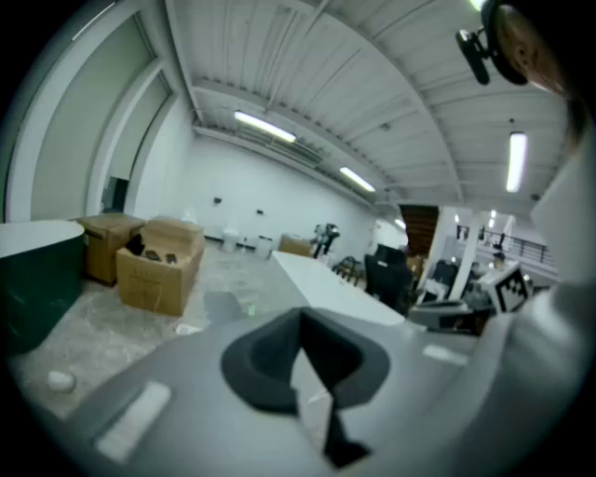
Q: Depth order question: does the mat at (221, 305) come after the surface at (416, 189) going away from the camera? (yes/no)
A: No.
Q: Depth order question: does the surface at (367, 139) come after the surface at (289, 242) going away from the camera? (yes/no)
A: No.
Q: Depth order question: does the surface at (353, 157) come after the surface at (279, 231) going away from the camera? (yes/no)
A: No.
